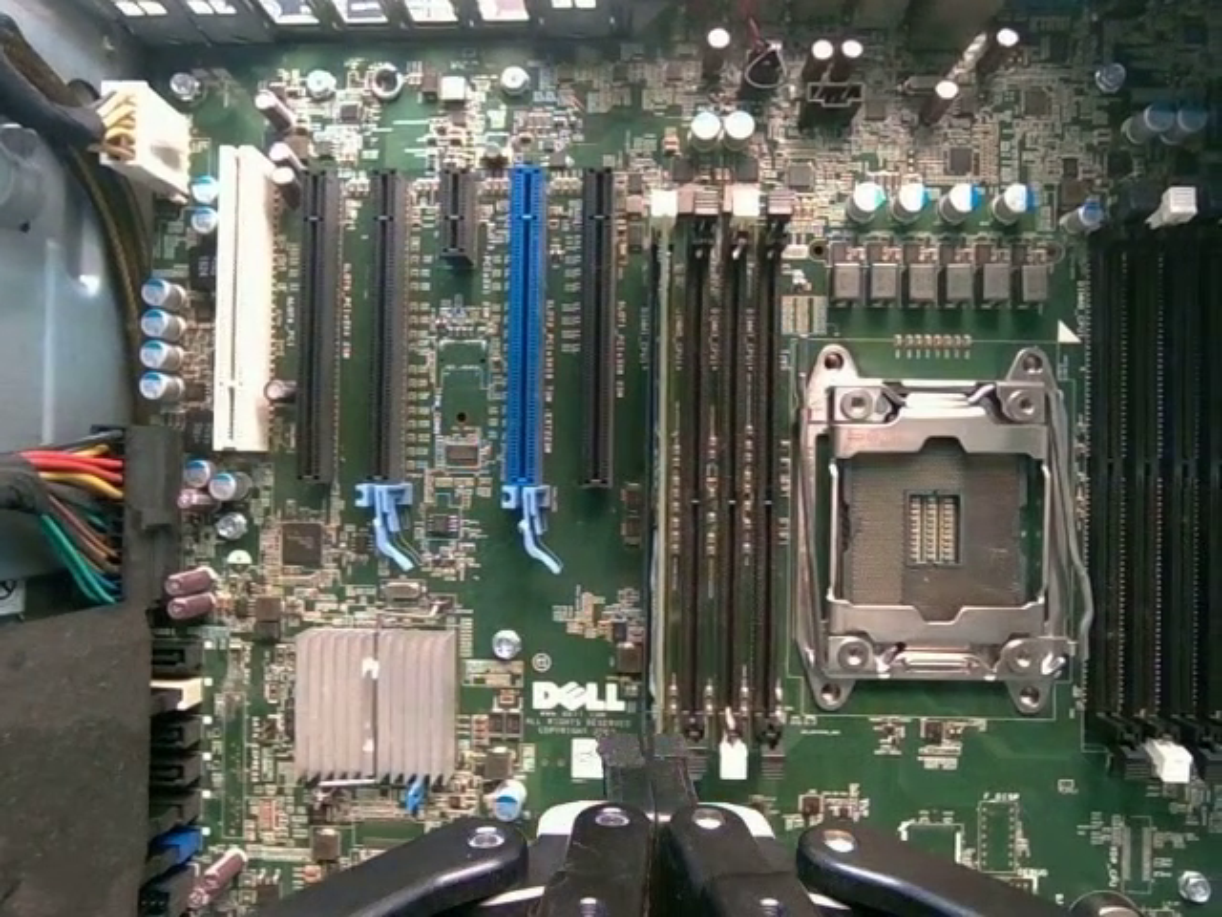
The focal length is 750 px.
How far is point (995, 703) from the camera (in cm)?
21.3
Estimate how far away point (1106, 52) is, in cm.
21.4
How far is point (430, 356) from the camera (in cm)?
22.2
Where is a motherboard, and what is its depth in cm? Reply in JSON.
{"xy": [506, 409], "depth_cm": 21.3}
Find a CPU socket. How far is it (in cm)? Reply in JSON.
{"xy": [936, 524], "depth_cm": 21.2}
